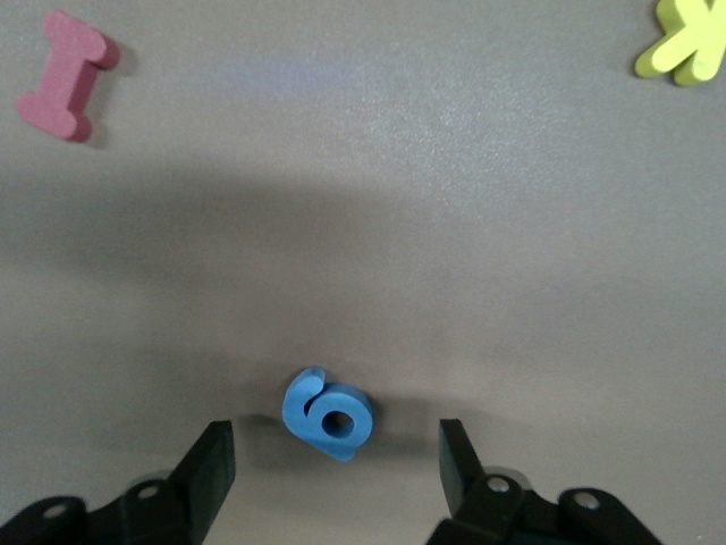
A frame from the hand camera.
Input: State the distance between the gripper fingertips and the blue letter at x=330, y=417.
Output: 0.5 in
